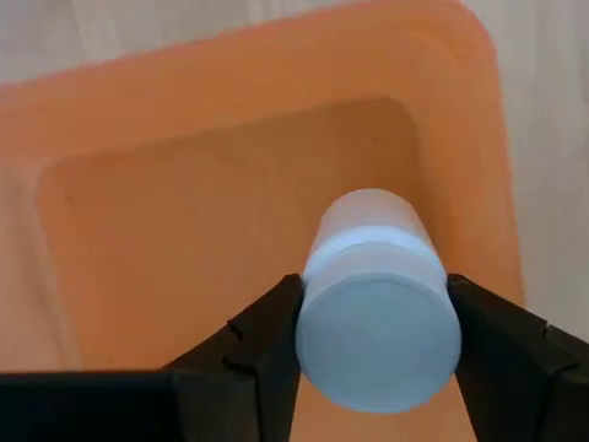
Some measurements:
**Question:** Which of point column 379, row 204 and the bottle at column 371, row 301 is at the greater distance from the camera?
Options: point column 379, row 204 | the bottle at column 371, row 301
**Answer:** point column 379, row 204

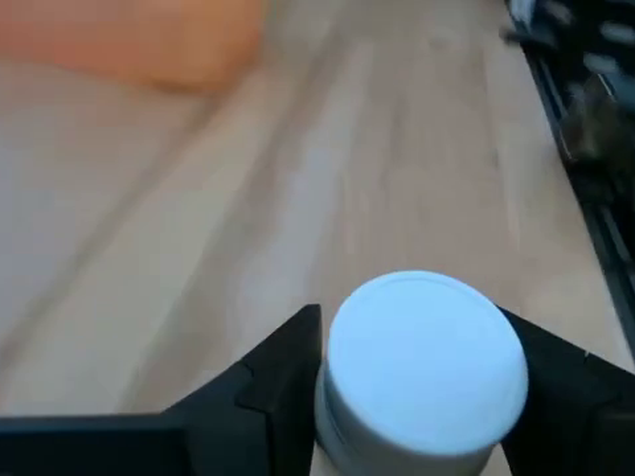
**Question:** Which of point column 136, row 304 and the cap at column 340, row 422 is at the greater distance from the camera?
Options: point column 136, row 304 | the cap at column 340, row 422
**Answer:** point column 136, row 304

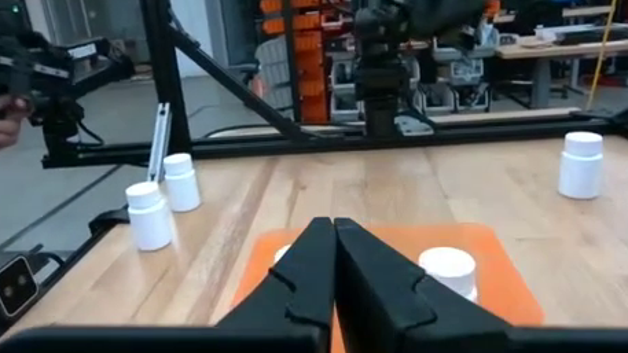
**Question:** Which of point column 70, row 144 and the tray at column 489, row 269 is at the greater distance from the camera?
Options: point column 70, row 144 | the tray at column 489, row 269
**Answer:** point column 70, row 144

